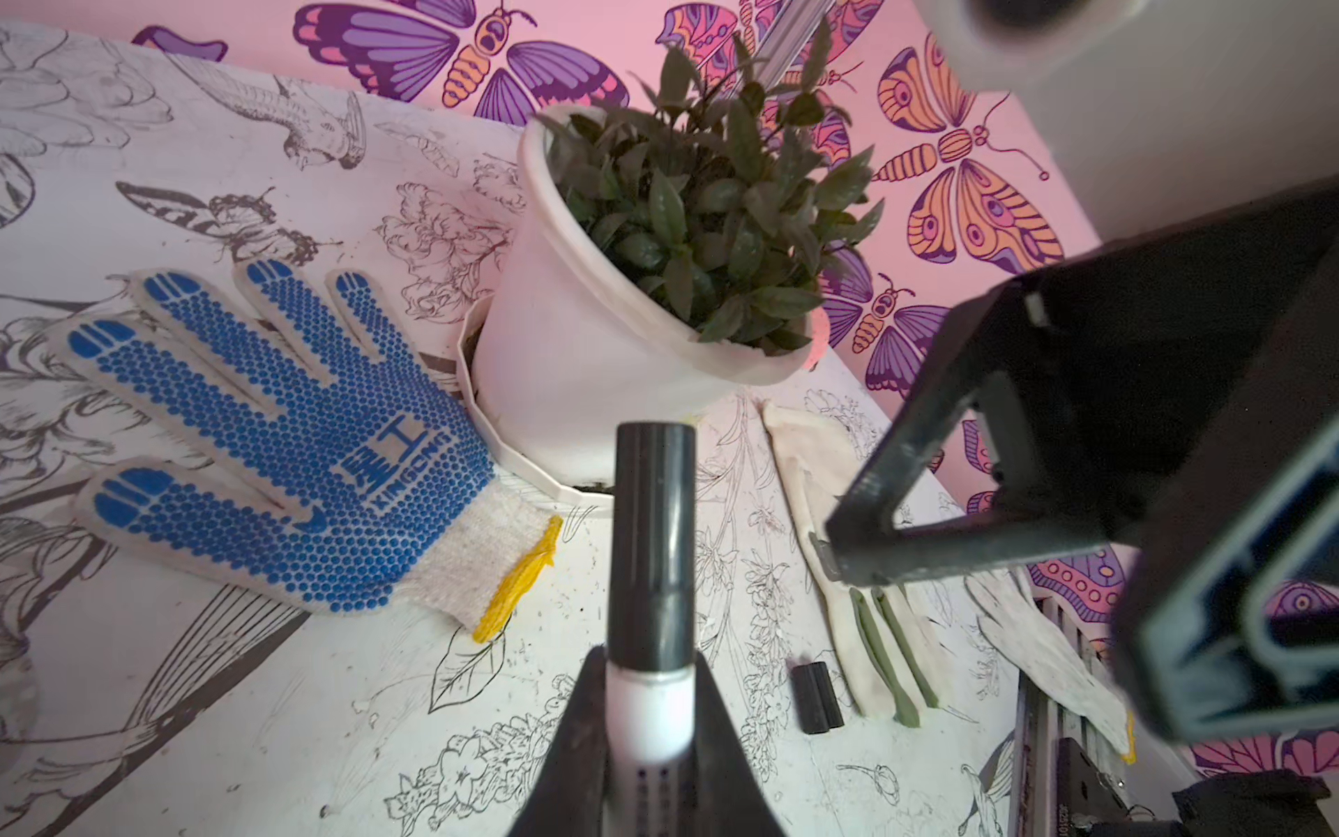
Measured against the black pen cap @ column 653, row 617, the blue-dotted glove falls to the left in the image.
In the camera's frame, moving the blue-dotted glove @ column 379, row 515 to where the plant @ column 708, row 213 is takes 5.8 inches right, 4.7 inches up and 0.9 inches back.
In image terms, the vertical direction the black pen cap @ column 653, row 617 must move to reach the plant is up.
